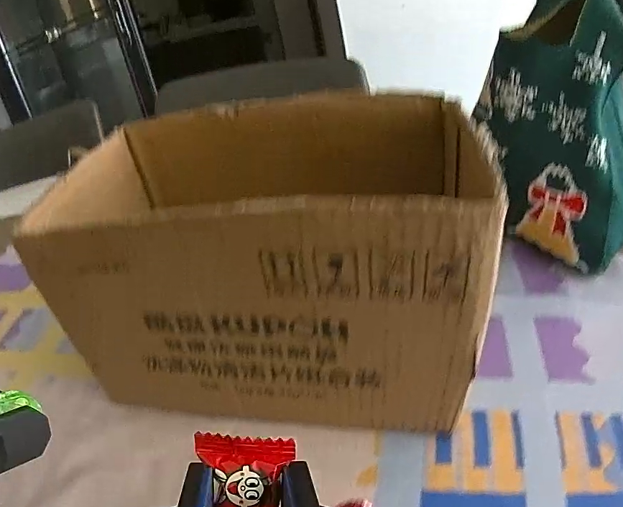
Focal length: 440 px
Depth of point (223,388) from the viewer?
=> I'd say 228 mm.
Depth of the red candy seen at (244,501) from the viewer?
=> I'd say 103 mm.
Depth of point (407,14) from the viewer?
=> I'd say 1134 mm.
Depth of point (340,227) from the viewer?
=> I'd say 154 mm.
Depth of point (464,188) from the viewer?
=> I'd say 232 mm.
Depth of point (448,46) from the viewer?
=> I'd say 1168 mm.
